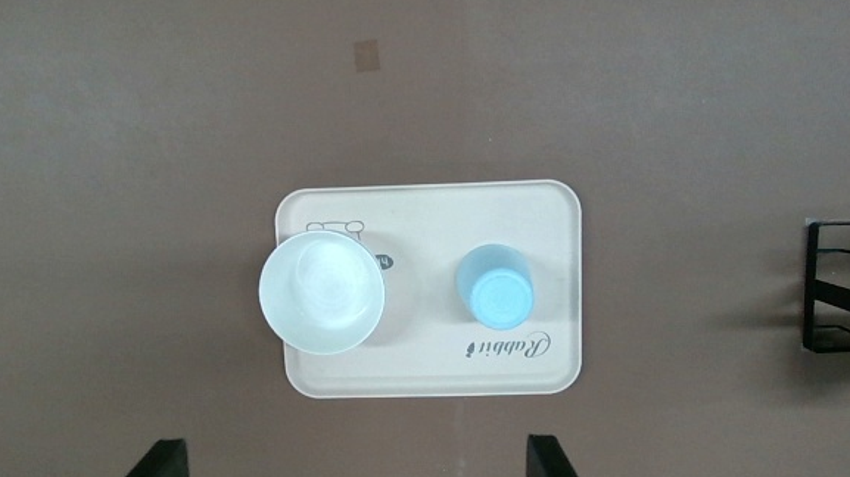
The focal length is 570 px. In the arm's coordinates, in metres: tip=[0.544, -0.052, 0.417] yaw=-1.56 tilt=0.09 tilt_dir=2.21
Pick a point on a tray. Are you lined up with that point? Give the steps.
Tray: at (422, 217)
Going straight down, the gripper lands at: (416, 234)
Error right in the image ~ 0.005 m
Error up in the image ~ 0.017 m
Image right, in the arm's axes = (cos(yaw), sin(yaw)) = (cos(-1.56), sin(-1.56)) = (0.011, -1.000)
Image up, in the arm's axes = (-sin(yaw), cos(yaw)) = (1.000, 0.011)
Move = error right * image right + error up * image up = 0.005 * (0.011, -1.000) + 0.017 * (1.000, 0.011) = (0.017, -0.005) m
Target = tip + move = (0.544, -0.052) + (0.017, -0.005) = (0.561, -0.057) m
Length of the move = sqrt(0.017**2 + (-0.005)**2) = 0.018 m
Lined up (within 0.02 m)? 0.018 < 0.02, so yes
